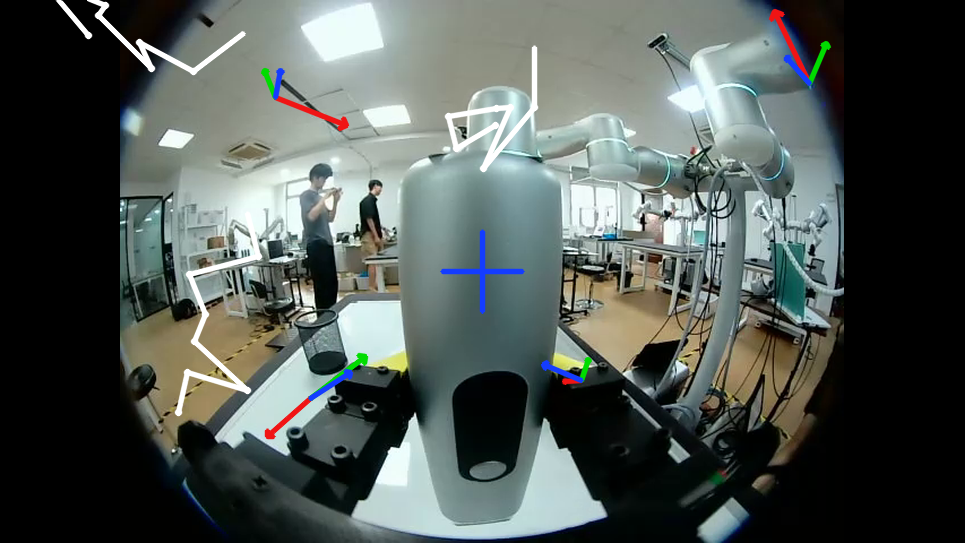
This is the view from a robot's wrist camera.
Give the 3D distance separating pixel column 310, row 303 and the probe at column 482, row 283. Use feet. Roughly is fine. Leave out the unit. 12
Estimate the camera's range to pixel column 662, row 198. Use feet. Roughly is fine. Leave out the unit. 15
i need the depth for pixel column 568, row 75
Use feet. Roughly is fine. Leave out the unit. 6
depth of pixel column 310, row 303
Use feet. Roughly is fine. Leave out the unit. 9
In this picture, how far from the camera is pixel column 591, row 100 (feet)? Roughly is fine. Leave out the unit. 7
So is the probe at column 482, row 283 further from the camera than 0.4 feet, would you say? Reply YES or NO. NO
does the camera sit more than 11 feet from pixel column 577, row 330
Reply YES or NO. NO
